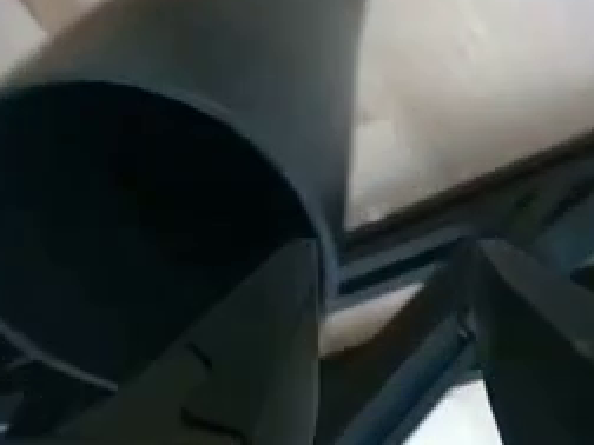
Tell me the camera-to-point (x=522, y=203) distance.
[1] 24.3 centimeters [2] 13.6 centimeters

[1]

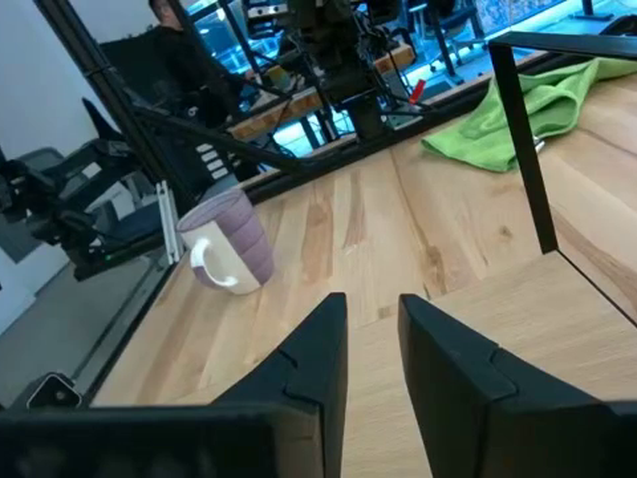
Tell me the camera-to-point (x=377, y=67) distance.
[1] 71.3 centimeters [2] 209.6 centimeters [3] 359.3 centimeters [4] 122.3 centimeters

[1]

